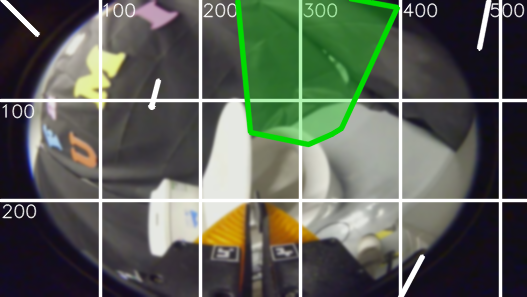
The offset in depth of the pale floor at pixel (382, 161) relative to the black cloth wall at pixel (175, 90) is -16.3 centimetres.
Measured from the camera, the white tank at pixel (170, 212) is 41.0 centimetres away.
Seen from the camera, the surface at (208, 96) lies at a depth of 81.6 centimetres.
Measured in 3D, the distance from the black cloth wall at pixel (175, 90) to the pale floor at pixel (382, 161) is 113.7 centimetres.
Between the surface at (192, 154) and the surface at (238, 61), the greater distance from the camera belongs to the surface at (192, 154).
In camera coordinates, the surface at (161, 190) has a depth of 47.8 centimetres.
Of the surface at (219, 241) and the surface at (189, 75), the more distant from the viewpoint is the surface at (189, 75).
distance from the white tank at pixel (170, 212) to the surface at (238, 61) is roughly 91.3 centimetres
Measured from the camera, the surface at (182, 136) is 91.1 centimetres away.
